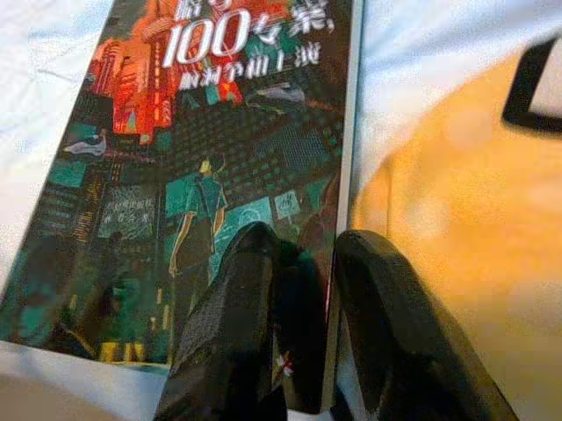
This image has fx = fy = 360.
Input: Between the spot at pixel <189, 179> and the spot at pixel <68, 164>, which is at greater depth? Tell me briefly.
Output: the spot at pixel <68, 164>
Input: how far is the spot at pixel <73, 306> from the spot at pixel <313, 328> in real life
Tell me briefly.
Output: It's about 9.1 centimeters.
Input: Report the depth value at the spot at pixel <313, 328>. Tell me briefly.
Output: 9.7 centimeters or so.
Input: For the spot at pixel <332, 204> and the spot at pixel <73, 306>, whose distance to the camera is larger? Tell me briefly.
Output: The spot at pixel <73, 306>.
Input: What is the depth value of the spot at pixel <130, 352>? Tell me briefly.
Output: I'd say 11.5 centimeters.
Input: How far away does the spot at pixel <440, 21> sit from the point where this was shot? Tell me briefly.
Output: 12.0 centimeters from the camera.
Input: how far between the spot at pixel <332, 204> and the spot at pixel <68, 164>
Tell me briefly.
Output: ~12.3 centimeters
